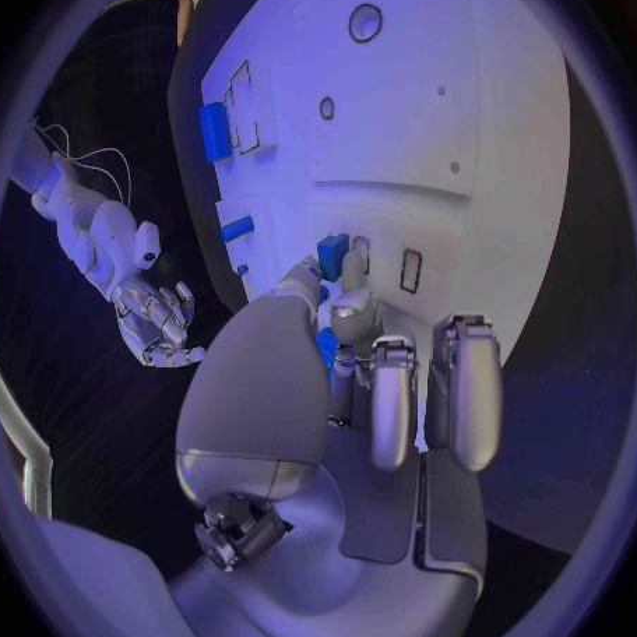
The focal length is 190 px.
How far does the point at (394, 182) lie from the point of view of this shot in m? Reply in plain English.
0.093 m.
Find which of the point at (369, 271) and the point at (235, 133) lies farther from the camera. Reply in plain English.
The point at (235, 133) is more distant.
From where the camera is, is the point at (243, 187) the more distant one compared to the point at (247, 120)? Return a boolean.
True
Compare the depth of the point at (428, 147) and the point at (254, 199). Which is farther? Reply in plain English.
Looks like the point at (254, 199).
